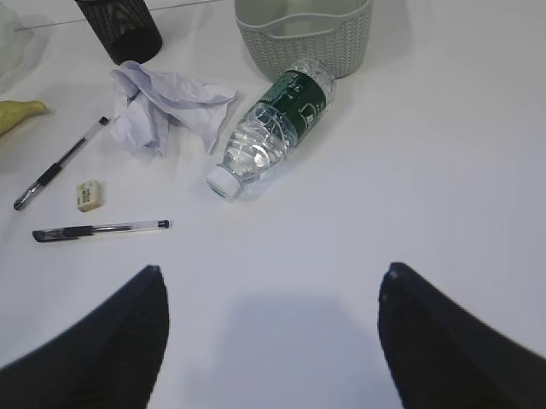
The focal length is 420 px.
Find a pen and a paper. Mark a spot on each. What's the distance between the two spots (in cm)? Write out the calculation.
Pen: pixel (55, 168), depth ~ 49.9 cm
Paper: pixel (147, 95), depth ~ 45.7 cm
Offset across the image ~ 14.3 cm
Depth offset = 49.9 - 45.7 = 4.2 cm
Straight-line distance = sqrt(offset across the image**2 + depth offset**2) = sqrt(14.3**2 + 4.2**2) = 14.9 cm
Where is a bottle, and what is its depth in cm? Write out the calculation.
Position in the image: (285, 114)
Opposite edges: (216, 191), (325, 68)
Size in the image = sqrt((325 - 216)**2 + (191 - 68)**2) = 164 px
Physical size ~ 17.6 cm
Depth = focal length * physical size / size in the image = 420 * 17.6 / 164 = 45.1 cm
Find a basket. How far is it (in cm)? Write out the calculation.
Position in the image: (283, 31)
Opposite edges: (244, 40), (368, 40)
Size in the image = 368 - 244 = 124 px
Physical size ~ 13.6 cm
Depth = focal length * physical size / size in the image = 420 * 13.6 / 124 = 46.1 cm
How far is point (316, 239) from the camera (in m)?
0.389
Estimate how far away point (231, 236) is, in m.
0.409
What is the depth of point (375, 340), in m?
0.331
